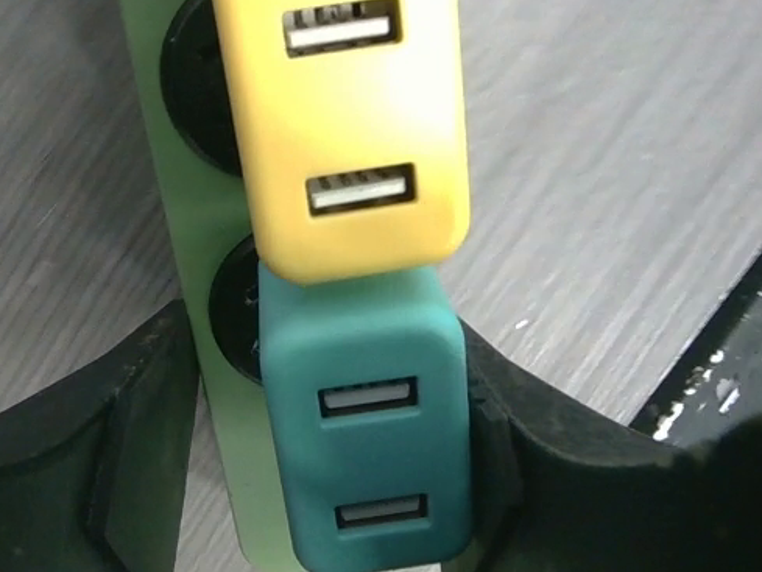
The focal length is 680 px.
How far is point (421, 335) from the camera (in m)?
0.080
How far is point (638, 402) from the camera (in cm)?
20.7
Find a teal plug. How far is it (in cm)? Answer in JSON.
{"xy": [366, 432], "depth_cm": 8.3}
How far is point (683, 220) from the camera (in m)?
0.191
